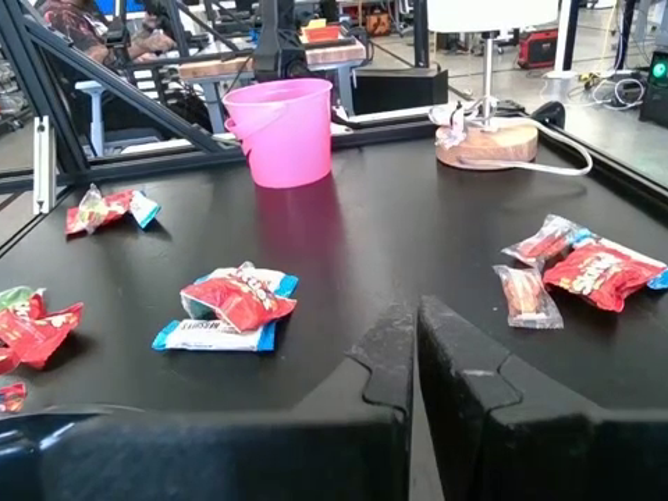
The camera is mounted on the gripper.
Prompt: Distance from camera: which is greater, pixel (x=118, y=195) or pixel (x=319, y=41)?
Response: I think pixel (x=319, y=41).

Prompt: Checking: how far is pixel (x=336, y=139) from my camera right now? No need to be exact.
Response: 73 centimetres.

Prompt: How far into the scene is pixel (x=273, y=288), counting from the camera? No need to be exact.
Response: It's roughly 39 centimetres from the lens.

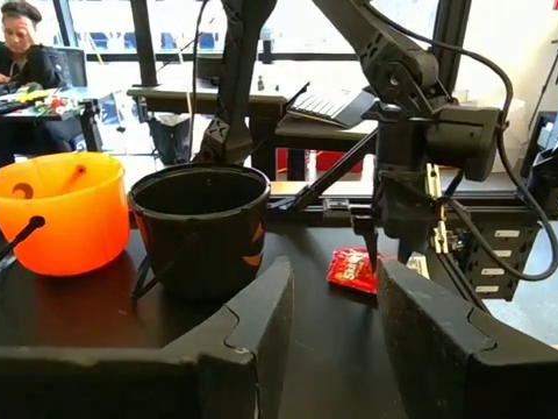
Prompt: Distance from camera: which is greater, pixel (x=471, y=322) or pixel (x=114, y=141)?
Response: I think pixel (x=114, y=141).

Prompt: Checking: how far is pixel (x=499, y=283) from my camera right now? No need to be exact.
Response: 73 centimetres.

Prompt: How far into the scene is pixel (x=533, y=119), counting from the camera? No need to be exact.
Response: It's roughly 298 centimetres from the lens.

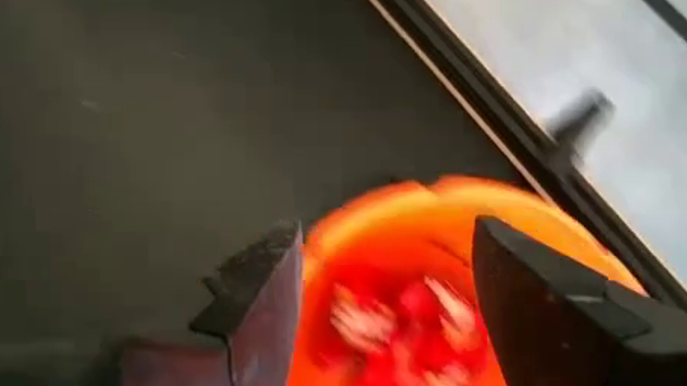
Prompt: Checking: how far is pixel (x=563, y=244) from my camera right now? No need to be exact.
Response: 23 centimetres.

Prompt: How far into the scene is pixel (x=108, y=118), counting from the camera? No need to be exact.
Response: It's roughly 33 centimetres from the lens.

